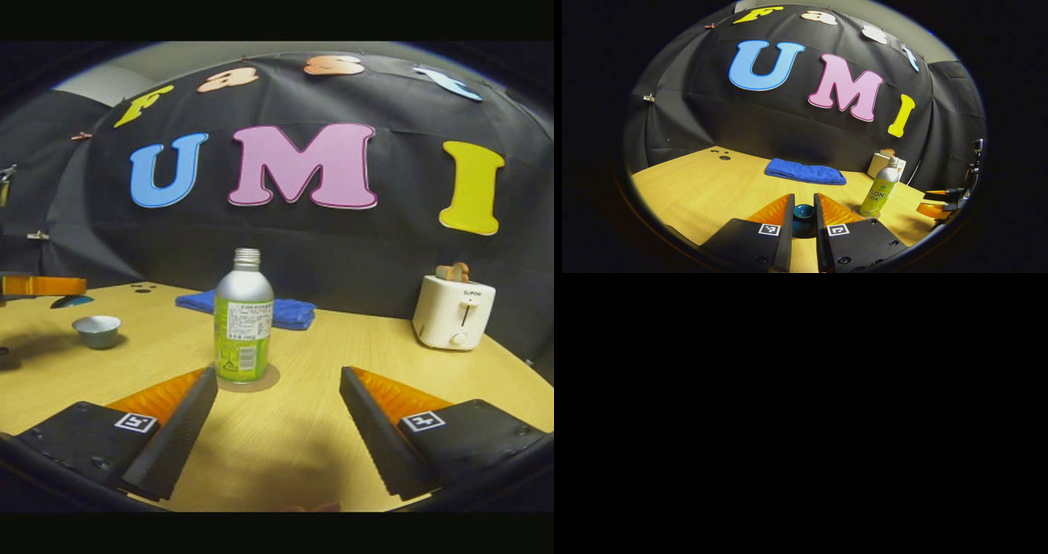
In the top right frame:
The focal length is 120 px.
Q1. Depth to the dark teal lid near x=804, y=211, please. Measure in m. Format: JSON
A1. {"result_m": 0.108}

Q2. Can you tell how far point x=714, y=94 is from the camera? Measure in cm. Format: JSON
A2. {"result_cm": 43.6}

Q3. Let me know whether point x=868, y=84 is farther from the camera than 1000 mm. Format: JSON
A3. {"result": false}

